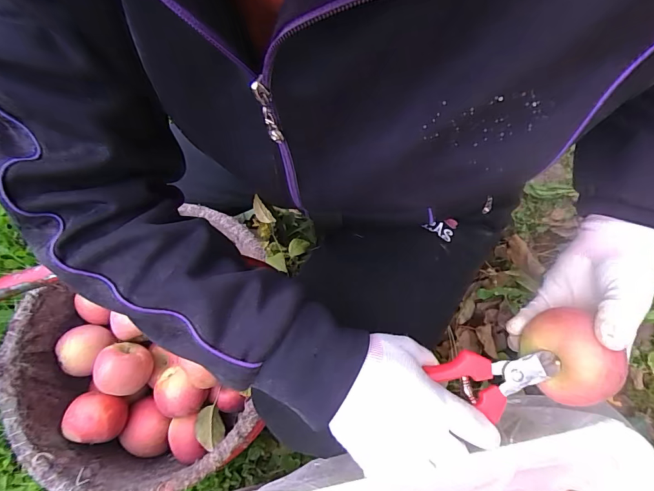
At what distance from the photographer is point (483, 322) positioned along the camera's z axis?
595 millimetres

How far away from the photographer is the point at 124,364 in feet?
1.75

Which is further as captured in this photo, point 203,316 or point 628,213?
point 628,213

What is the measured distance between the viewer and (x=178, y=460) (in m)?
0.55

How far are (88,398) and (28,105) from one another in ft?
1.50

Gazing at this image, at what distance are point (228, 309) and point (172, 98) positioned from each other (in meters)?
0.13

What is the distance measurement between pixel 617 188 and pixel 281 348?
0.933 ft

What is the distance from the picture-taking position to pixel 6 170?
8.90 inches

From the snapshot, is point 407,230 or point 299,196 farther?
point 407,230

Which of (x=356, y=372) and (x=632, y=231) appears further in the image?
(x=632, y=231)

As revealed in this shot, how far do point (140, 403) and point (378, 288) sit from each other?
0.41 meters

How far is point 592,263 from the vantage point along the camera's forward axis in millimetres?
318

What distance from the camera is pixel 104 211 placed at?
0.811 ft

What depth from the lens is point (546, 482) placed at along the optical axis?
356mm

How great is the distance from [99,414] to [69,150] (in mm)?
417

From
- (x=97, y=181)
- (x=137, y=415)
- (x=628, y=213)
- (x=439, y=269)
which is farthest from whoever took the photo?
(x=137, y=415)

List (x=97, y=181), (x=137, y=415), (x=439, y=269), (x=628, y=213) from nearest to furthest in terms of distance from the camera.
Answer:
(x=97, y=181), (x=628, y=213), (x=439, y=269), (x=137, y=415)

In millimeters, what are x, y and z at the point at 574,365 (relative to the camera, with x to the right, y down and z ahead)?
(177, 86, 272)

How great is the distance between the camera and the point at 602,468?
1.136ft

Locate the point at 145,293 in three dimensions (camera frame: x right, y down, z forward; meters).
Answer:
(-0.120, 0.032, 0.251)

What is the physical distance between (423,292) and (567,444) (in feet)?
0.60

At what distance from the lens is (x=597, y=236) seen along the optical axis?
31.4cm

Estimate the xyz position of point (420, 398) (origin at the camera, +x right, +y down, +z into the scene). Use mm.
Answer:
(63, 103, 255)
